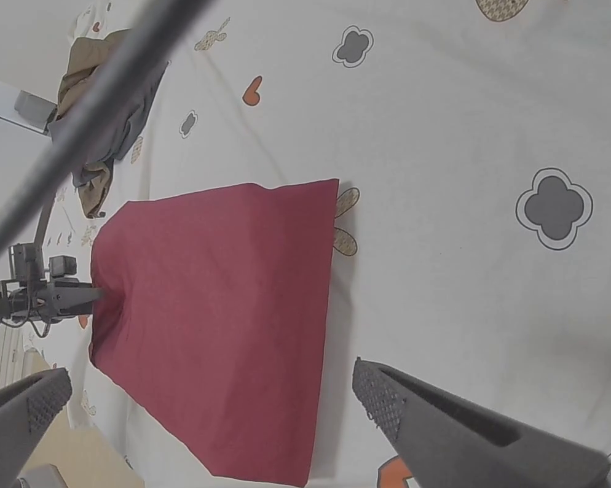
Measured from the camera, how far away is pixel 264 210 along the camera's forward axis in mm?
236

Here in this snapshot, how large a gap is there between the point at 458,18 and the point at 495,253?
19.7 centimetres

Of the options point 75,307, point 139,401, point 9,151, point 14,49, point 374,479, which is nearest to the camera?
point 374,479

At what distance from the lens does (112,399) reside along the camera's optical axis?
1.350 ft

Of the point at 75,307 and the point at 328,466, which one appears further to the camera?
the point at 75,307

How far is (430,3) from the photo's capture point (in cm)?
25.2

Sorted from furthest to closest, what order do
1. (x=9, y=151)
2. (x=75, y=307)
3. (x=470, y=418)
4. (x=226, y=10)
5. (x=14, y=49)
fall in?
(x=9, y=151)
(x=14, y=49)
(x=226, y=10)
(x=75, y=307)
(x=470, y=418)

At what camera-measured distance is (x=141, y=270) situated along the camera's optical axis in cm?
30.2

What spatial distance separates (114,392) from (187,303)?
30.7cm

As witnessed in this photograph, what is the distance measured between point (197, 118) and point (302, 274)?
0.335 metres

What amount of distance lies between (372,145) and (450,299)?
0.136m

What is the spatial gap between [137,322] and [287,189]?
20.6cm

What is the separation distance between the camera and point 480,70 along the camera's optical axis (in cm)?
22.1

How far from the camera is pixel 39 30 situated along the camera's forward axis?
39.71 inches

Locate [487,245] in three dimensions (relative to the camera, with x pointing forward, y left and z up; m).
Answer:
(0.205, -0.119, -0.002)

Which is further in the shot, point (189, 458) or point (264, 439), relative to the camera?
point (189, 458)

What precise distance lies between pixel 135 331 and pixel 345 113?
30.2cm

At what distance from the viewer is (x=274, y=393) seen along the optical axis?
216mm

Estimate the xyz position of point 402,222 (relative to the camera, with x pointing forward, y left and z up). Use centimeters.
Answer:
(24.1, -7.3, 1.5)

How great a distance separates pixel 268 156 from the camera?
335mm

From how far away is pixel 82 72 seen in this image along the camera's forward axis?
0.535 metres

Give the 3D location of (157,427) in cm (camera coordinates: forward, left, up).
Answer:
(33.8, 16.9, -23.3)

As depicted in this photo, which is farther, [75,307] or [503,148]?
[75,307]
